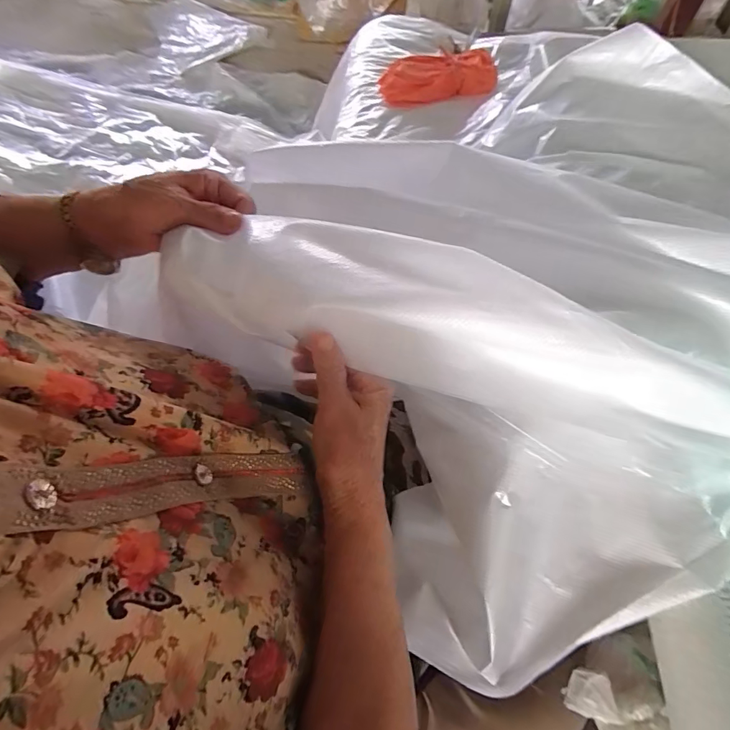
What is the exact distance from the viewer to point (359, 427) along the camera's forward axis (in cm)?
27.8

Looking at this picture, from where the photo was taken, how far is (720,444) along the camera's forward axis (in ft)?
0.96

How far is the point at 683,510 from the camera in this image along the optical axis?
0.29m

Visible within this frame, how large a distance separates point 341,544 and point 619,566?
206 millimetres

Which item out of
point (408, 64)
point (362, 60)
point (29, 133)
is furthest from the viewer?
point (29, 133)

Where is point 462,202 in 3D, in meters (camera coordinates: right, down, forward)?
(0.099, -0.165, 0.432)

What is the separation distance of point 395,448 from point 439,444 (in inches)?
4.42

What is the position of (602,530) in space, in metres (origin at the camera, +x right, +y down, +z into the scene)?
(0.177, 0.123, 0.317)

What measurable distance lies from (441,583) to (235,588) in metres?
0.20

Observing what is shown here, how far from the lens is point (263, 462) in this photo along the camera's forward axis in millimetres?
284

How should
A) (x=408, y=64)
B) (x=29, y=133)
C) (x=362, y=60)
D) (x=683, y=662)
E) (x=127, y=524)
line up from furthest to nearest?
(x=29, y=133)
(x=362, y=60)
(x=408, y=64)
(x=683, y=662)
(x=127, y=524)

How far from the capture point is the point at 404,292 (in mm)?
264

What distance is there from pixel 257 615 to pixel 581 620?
24.3 centimetres

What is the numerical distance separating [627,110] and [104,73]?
187.0 cm

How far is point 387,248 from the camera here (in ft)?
0.91

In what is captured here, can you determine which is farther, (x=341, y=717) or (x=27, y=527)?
(x=341, y=717)

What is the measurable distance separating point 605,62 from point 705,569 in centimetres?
52.6

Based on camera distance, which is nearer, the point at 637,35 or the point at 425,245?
the point at 425,245

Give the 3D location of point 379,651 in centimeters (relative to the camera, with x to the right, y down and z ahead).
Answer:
(0.9, 16.8, 25.0)

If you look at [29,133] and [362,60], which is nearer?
[362,60]

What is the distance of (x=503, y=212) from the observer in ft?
1.34

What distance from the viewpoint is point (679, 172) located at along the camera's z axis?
1.407ft

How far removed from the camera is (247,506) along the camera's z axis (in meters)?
0.28
